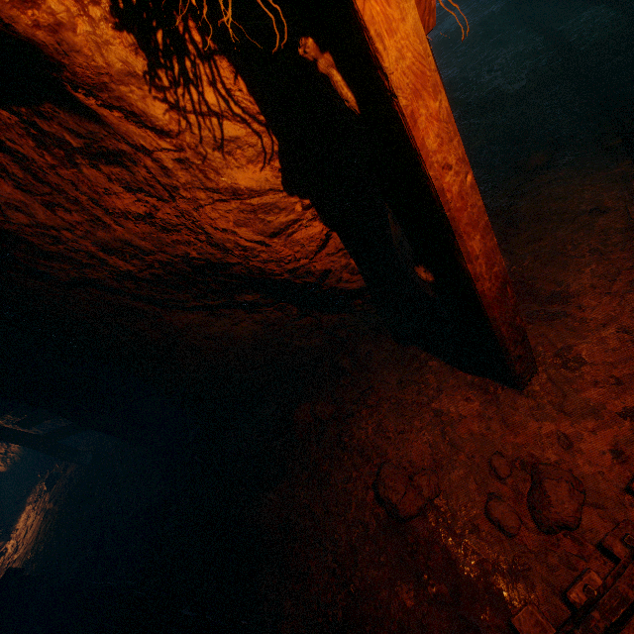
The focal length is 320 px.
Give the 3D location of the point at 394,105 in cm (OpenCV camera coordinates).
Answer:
(30, -82, 122)

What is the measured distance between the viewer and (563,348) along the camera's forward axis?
2635mm

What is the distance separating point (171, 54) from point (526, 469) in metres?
3.52

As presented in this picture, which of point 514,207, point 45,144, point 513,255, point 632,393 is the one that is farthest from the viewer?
point 514,207

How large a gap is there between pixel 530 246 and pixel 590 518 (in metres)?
2.52

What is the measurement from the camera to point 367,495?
282 cm

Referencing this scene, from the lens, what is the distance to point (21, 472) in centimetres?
798

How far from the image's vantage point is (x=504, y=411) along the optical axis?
2.72 m

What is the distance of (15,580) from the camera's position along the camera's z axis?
13.8ft

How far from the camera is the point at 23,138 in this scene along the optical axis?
203 centimetres

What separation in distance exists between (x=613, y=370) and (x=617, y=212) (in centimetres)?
167

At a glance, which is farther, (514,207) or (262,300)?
(514,207)

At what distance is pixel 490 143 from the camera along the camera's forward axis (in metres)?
4.94

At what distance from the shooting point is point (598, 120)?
3.83 m

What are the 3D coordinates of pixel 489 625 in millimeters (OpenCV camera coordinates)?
(1100, 1964, 2018)

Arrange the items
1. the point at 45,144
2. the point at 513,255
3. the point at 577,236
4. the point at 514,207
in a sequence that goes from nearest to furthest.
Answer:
the point at 45,144 → the point at 577,236 → the point at 513,255 → the point at 514,207

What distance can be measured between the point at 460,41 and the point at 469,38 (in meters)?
0.27

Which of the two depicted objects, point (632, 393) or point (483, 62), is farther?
point (483, 62)

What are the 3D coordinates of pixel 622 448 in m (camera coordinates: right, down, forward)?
(2.08, 0.89, 2.16)

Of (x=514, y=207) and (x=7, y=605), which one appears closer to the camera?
(x=514, y=207)

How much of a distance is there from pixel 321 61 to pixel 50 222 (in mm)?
2458

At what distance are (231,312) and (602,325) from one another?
350 cm

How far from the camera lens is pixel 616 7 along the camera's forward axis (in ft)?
15.7
